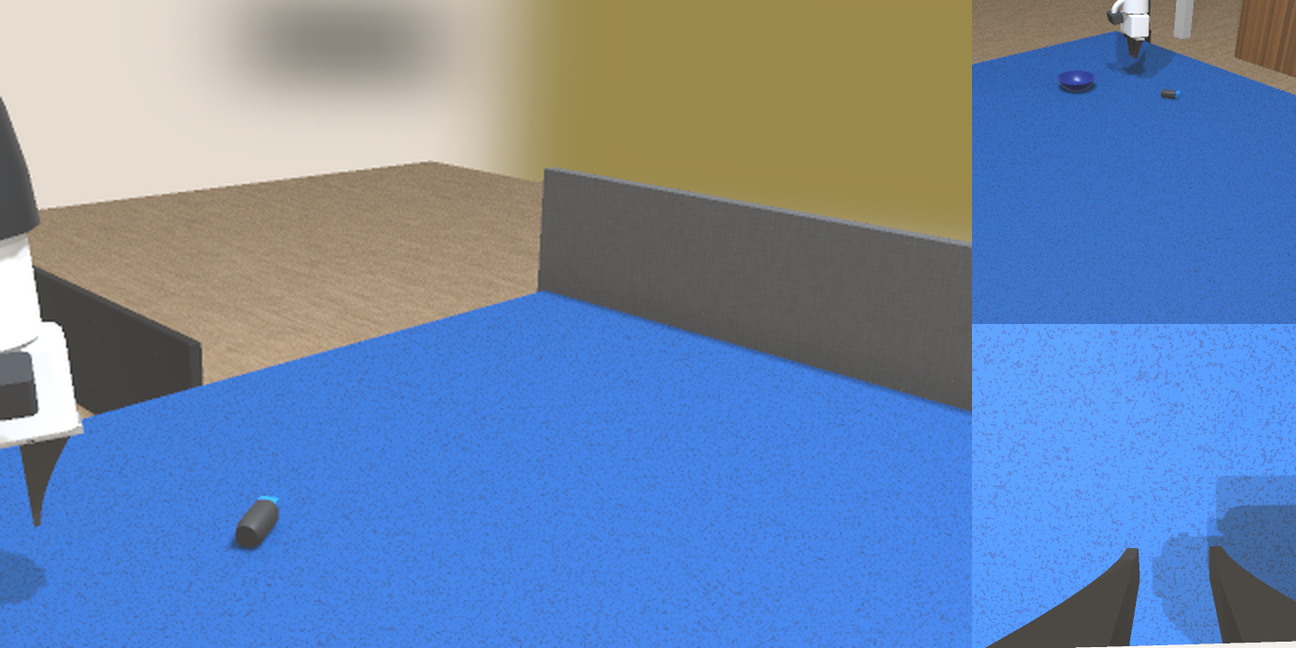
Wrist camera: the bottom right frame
How far off is point 1202,378 from whoever took this picture (cm)? ~13.3 cm.
Compute the depth of point 1138,368 in camera coordinates. Report lengths in cm. ~13.7 cm.
I'm trying to figure out how much farther back point 1111,542 is than point 1264,463. Any idea (cm)? ~2.2 cm.
the camera and point 1202,489 more than 6 cm apart? Yes.
Guess how far point 1254,465 is from the lens. Report lengths in cm. ~13.7 cm.
How far does point 1208,364 lie from the point of view of this shot (cm)? ~13.1 cm.
Work out how far point 1254,465 is from point 1202,489. Report lengths in cm. ~2.8 cm.
